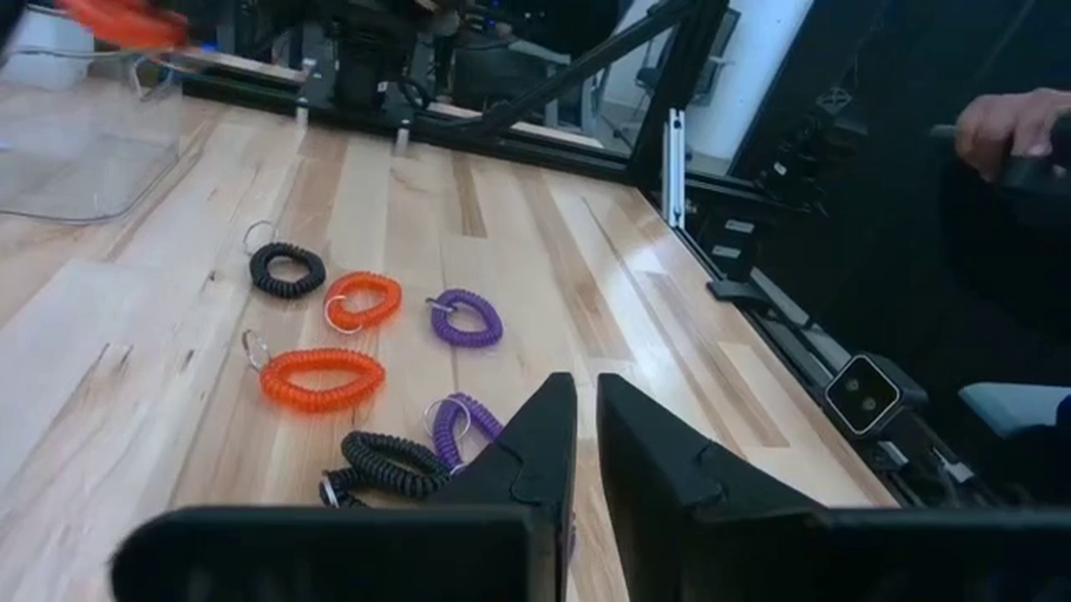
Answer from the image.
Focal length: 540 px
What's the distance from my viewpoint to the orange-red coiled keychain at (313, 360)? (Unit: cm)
Estimated at 29.0 cm.
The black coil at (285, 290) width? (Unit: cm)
Just about 4.6 cm.
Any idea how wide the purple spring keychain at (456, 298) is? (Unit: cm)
4.6 cm or so.
